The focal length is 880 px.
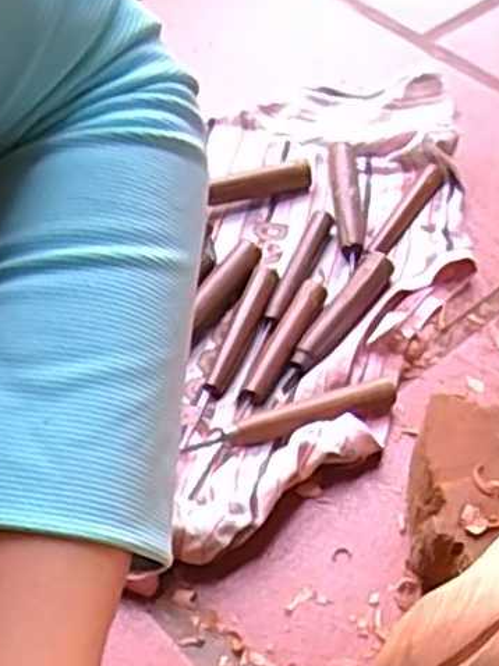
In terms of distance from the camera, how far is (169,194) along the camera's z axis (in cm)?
23.9

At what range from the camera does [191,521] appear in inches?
19.22

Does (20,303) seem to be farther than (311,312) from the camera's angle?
No

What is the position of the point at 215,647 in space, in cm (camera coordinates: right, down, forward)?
(-1.9, 17.4, 47.3)

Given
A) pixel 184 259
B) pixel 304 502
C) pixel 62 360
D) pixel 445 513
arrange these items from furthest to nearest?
pixel 304 502, pixel 445 513, pixel 184 259, pixel 62 360

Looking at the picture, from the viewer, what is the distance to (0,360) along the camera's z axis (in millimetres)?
211

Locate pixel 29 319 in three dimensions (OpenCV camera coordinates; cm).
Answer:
(-5.2, -0.3, 21.4)

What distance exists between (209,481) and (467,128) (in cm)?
44.0

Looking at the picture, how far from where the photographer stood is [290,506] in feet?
1.762

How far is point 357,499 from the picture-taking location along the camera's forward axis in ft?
1.763

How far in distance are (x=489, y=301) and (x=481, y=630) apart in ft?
1.468

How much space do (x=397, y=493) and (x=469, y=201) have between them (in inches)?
11.63

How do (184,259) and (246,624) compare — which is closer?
(184,259)

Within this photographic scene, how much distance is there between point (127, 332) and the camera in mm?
218

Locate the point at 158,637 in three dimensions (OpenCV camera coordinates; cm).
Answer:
(-5.1, 17.0, 47.9)

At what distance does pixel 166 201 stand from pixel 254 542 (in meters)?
0.323

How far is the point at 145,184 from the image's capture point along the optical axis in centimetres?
23.5

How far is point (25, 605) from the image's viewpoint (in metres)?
0.184

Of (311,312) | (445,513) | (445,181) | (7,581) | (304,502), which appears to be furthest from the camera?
(445,181)

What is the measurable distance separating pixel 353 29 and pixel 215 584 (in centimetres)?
68.6

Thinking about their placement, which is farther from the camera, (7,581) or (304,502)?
(304,502)

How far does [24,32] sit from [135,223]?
0.164 feet

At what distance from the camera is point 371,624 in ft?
1.571
